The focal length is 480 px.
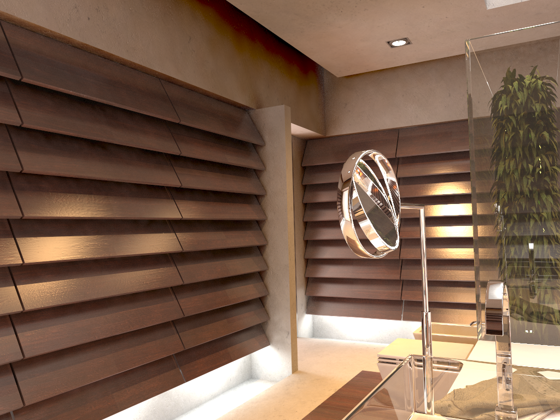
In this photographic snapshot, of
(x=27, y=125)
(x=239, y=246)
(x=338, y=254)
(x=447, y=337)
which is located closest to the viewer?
(x=27, y=125)

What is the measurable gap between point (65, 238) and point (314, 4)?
6.84 feet

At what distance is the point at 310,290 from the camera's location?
494 cm

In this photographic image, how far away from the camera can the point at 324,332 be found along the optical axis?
502 cm

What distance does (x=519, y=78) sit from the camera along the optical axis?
186 cm

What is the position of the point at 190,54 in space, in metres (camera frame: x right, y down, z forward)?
(-0.57, -0.99, 3.08)

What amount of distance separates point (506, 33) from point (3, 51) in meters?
2.02

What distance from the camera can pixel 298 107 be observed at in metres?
4.42

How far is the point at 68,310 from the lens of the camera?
7.30 feet

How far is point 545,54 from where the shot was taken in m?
1.82

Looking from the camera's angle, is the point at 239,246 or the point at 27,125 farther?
the point at 239,246

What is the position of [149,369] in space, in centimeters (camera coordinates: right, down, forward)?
(-71, 87, 264)

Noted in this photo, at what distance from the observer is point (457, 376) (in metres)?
0.92

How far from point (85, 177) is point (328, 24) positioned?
2070 mm

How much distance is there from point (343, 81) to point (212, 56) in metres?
1.94

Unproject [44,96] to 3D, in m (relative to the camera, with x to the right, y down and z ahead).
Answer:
(-1.06, -0.51, 2.18)

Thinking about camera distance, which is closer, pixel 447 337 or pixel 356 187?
pixel 356 187

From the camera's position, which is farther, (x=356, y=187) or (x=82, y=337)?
(x=82, y=337)

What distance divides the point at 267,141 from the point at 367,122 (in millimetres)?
1444

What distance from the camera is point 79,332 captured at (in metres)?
2.20

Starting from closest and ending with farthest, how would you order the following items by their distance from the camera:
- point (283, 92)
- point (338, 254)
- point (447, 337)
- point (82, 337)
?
point (82, 337), point (447, 337), point (283, 92), point (338, 254)

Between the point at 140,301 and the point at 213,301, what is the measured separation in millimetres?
595

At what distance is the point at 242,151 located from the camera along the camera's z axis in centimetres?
355
